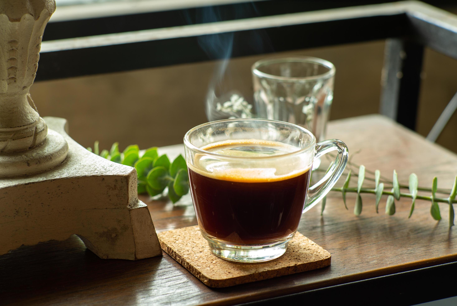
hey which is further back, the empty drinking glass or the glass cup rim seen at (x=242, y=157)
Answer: The empty drinking glass.
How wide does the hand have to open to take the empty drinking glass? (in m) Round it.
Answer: 0.08 metres.
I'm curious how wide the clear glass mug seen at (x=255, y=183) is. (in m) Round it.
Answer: 0.09 metres.
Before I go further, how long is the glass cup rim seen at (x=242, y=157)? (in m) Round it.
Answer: 0.09 metres.
